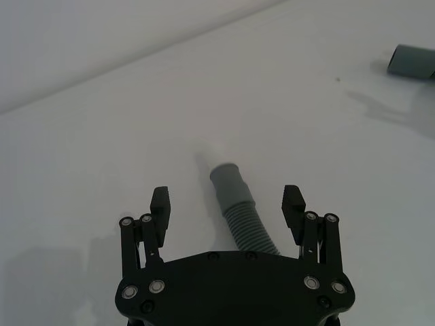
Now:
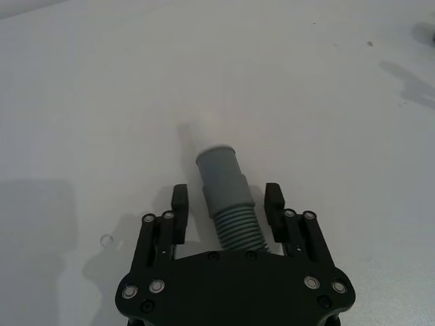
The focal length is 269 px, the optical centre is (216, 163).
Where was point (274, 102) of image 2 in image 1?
[262, 131]
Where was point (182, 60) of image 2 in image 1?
[191, 107]
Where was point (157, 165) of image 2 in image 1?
[178, 184]
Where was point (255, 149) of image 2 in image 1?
[250, 166]
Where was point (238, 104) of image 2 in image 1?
[235, 135]
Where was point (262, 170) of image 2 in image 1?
[256, 180]
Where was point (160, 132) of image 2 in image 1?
[178, 161]
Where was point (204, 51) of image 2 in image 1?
[207, 99]
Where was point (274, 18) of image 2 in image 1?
[258, 70]
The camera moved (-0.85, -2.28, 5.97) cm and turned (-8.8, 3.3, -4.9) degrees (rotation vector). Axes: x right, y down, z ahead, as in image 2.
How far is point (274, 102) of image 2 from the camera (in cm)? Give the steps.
Same point in image 1: (262, 131)
Lens distortion: small
With the camera's turn undone = (262, 131) rotated by (8.8, -3.3, 4.9) degrees = (252, 92)
Shift in x = 252 - 274 = -22 px
Pixels from centre = 252 - 216 = 36 px
Depth = (focal length × move right - pixels from centre × move ahead) / shift = (269 × (-0.85) - 36 × 5.97) / (-22) = (-228.65 - 214.92) / (-22) = -443.57 / (-22) = 20.2 cm
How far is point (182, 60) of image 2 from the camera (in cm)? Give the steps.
Same point in image 1: (191, 107)
Lens distortion: small
With the camera's turn undone = (191, 107) rotated by (8.8, -3.3, 4.9) degrees = (181, 59)
Shift in x = 181 - 182 = -1 px, too small to triangulate
Estimated depth ≈ 21.7 cm
